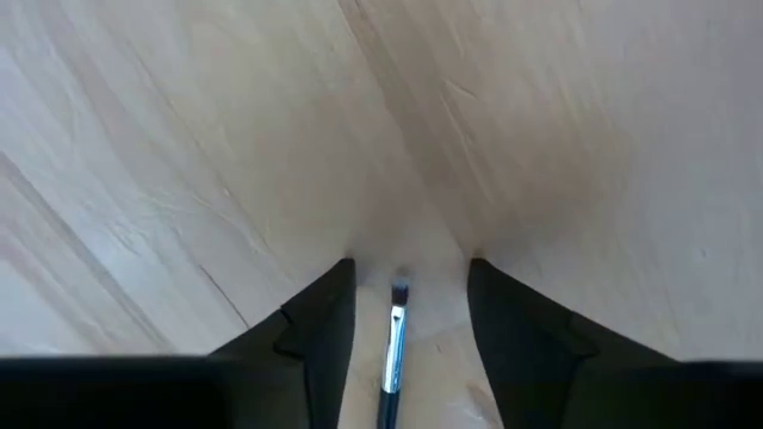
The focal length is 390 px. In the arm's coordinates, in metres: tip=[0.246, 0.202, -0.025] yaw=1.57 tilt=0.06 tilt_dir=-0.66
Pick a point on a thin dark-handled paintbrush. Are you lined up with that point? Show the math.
Thin dark-handled paintbrush: pixel (394, 347)
Spot straight below the gripper: (417, 277)
Offset right in the image ≈ -0.006 m
Offset up in the image ≈ -0.013 m
Image right, in the arm's axes = (cos(yaw), sin(yaw)) = (cos(1.57), sin(1.57)) = (0.001, 1.000)
Image up, in the arm's axes = (-sin(yaw), cos(yaw)) = (-1.000, 0.001)
Move = offset right · image right + offset up · image up = -0.006 · (0.001, 1.000) + (-0.013) · (-1.000, 0.001) = (0.013, -0.006) m
Goal = tip + move = (0.246, 0.202) + (0.013, -0.006) = (0.259, 0.196) m
Distance to move = √(0.013² + (-0.006)²) = 0.014 m
Lined up (within 0.02 m)? 0.014 < 0.02, so yes
